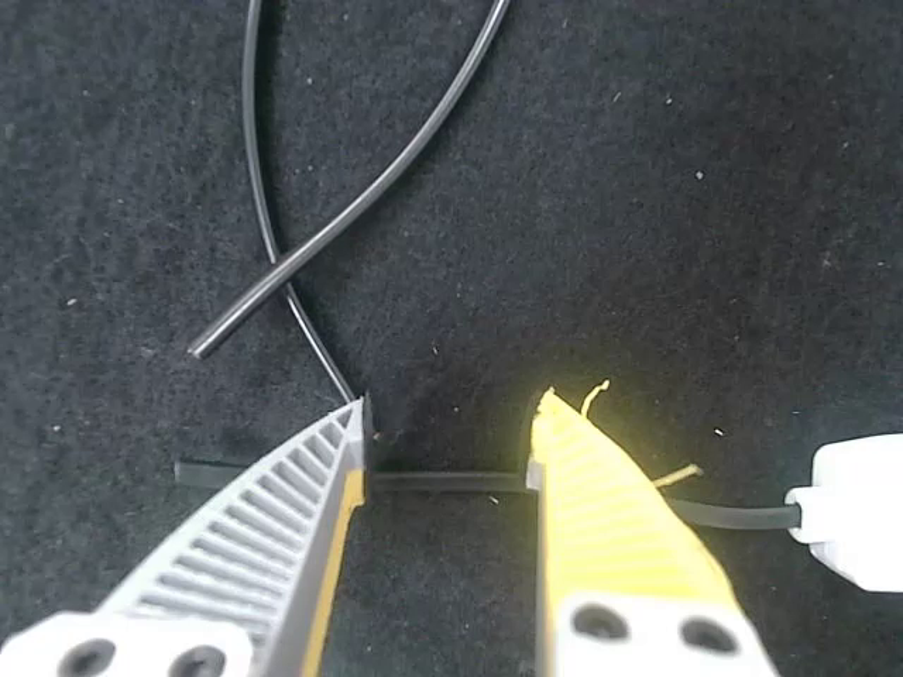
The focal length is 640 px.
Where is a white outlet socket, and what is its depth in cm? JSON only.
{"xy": [854, 508], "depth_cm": 13.6}
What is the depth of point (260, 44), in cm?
13.6
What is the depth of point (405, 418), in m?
0.143
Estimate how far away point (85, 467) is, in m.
0.140
